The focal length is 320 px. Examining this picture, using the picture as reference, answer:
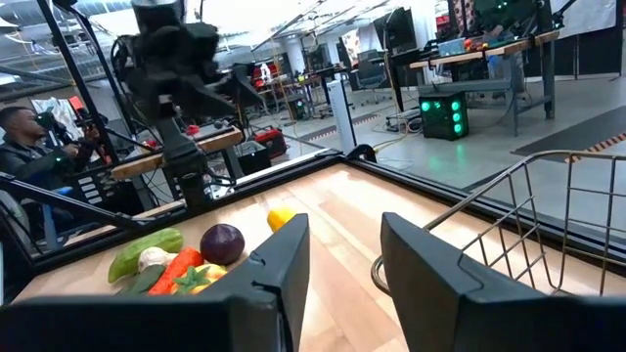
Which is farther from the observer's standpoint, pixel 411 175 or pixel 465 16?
pixel 465 16

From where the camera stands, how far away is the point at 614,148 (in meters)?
2.580

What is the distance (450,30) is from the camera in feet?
13.103

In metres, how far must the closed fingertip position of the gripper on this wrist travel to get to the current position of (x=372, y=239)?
0.354

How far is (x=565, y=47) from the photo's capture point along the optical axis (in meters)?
4.545

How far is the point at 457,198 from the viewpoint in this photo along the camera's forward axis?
464 millimetres

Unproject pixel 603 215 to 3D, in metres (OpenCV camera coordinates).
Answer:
(1.674, 0.222, 1.794)

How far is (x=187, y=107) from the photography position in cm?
44.3

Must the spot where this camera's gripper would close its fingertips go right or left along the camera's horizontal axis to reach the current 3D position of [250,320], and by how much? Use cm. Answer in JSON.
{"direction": "left", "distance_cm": 1.8}

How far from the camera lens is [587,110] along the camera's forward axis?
3.546 meters

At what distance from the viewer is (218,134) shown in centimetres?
197.4

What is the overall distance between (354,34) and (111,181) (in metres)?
4.392

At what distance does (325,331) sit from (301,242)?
0.268 meters

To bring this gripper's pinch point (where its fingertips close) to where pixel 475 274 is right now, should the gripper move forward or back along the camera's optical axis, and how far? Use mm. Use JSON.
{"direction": "back", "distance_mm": 45}

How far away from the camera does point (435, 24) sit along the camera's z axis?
420.3 centimetres

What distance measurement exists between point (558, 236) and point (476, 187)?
248.5 cm

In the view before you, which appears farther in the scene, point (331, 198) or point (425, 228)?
point (331, 198)

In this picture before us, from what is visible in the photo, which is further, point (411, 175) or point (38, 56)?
point (38, 56)

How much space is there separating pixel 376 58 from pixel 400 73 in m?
0.445

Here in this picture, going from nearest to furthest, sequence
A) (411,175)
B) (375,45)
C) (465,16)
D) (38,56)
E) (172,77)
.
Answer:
(172,77) < (411,175) < (465,16) < (38,56) < (375,45)

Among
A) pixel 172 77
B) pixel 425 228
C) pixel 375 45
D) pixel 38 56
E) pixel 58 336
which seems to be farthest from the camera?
pixel 375 45

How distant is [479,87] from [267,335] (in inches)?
161.81

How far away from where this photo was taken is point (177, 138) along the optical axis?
2.267 ft

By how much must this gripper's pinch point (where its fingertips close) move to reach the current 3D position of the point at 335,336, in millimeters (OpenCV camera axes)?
(14, 135, 194)

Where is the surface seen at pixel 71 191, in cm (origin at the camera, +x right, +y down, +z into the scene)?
(-146.1, 8.8, 192.4)

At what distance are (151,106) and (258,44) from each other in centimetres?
526.8

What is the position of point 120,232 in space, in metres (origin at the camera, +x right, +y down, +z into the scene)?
(-0.429, 0.126, 0.713)
